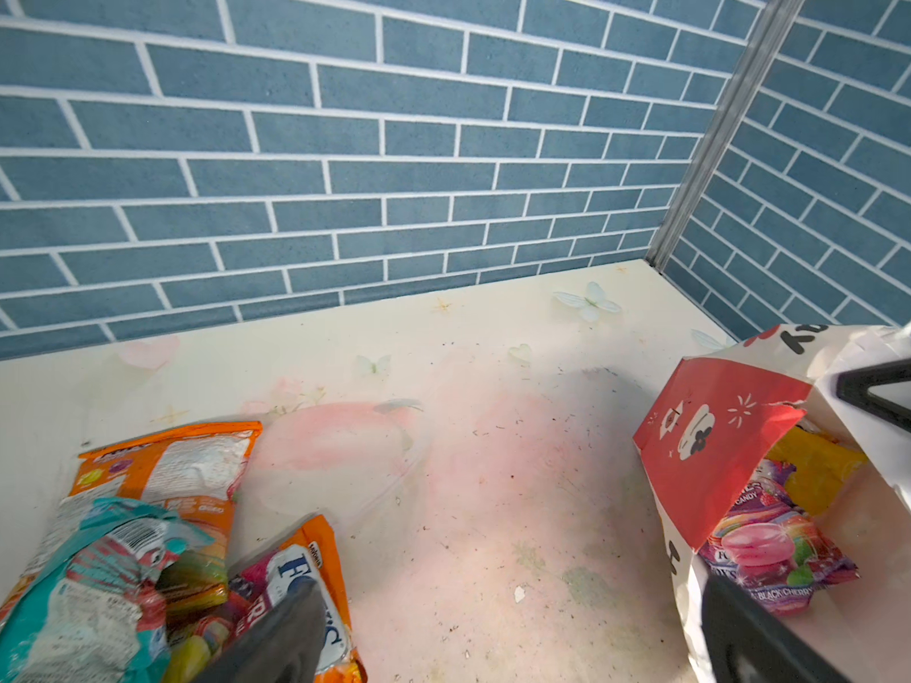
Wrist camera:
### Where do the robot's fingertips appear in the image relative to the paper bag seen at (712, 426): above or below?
below

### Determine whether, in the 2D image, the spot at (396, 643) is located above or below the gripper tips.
below

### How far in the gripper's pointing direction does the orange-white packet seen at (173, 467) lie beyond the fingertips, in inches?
7.2 inches

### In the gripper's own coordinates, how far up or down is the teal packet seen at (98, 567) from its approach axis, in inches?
down: 3.9 inches

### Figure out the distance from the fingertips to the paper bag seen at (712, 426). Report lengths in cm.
21.1 centimeters

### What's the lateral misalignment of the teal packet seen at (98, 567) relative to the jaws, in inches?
left: 9.1 inches

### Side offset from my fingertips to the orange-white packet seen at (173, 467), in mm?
left: 264 millimeters

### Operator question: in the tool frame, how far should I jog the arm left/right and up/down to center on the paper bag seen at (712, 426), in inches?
right: 5.4 inches and down: 2.2 inches

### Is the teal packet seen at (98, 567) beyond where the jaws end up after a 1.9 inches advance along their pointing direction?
yes

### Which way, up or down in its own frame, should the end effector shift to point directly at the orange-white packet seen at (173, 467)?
down

